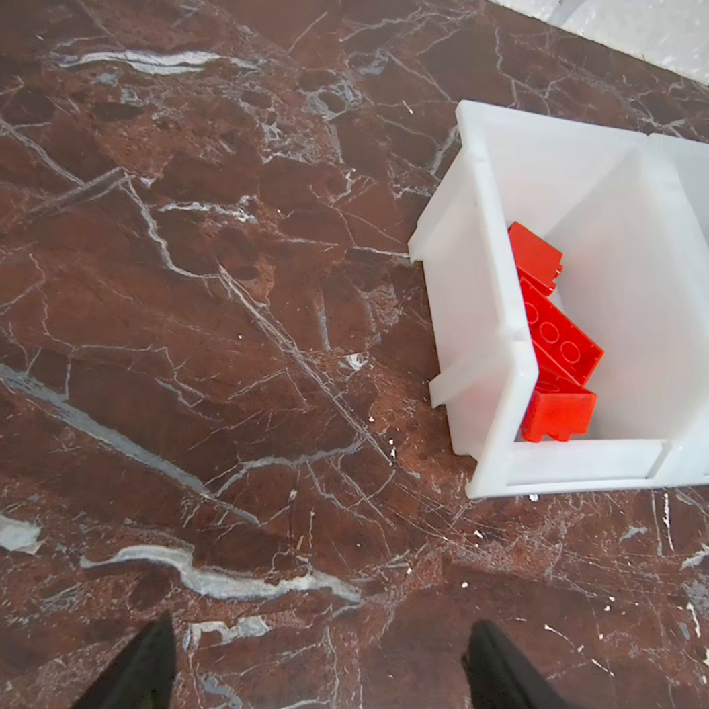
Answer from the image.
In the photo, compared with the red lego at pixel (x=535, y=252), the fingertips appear lower.
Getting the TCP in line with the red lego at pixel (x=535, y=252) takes 14 centimeters to the right and 3 centimeters up.
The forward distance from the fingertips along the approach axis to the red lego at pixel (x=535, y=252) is 24 centimeters.
